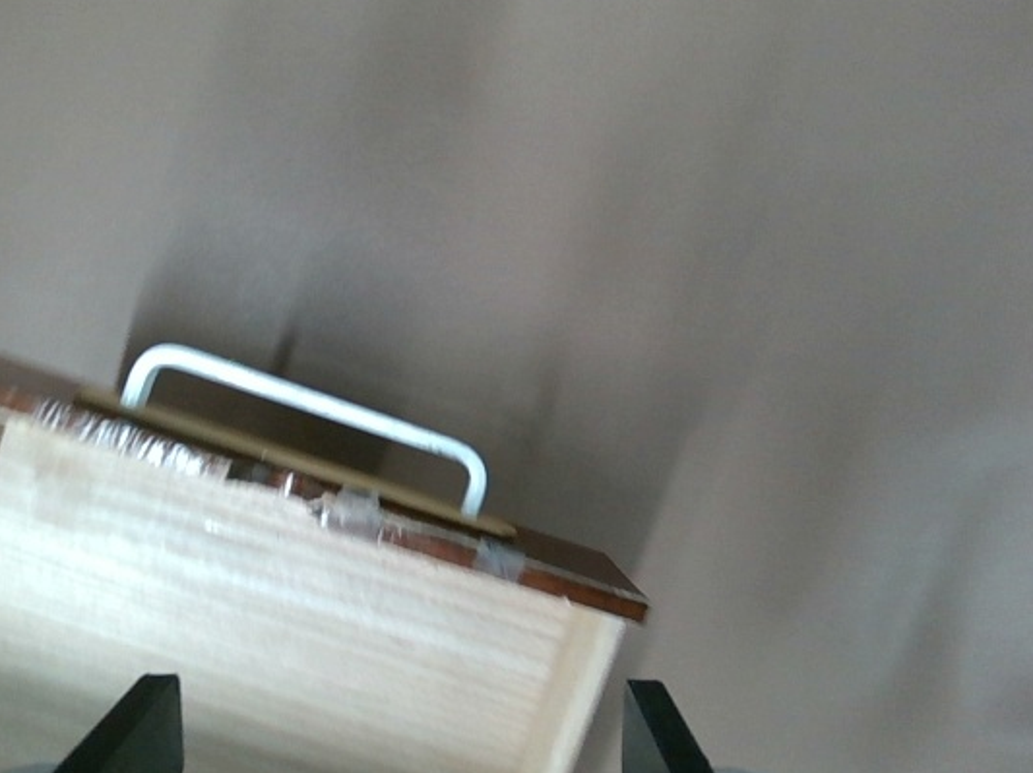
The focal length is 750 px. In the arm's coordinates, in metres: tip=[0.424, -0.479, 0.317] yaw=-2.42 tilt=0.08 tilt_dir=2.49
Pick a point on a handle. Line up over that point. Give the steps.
Handle: pixel (177, 357)
Spot straight below the gripper: (428, 428)
Offset right in the picture ≈ -0.126 m
Offset up in the picture ≈ 0.057 m
Picture right, in the arm's axes = (cos(yaw), sin(yaw)) = (cos(-2.42), sin(-2.42)) = (-0.751, -0.661)
Picture up, in the arm's axes = (-sin(yaw), cos(yaw)) = (0.661, -0.751)
Move = offset right × picture right + offset up × picture up = -0.126 × (-0.751, -0.661) + 0.057 × (0.661, -0.751) = (0.132, 0.040) m
Target = tip + move = (0.424, -0.479) + (0.132, 0.040) = (0.556, -0.439) m
Length of the move = √(0.132² + 0.040²) = 0.138 m
Lined up before the move (within 0.02 m)? 0.138 ≥ 0.02, so no
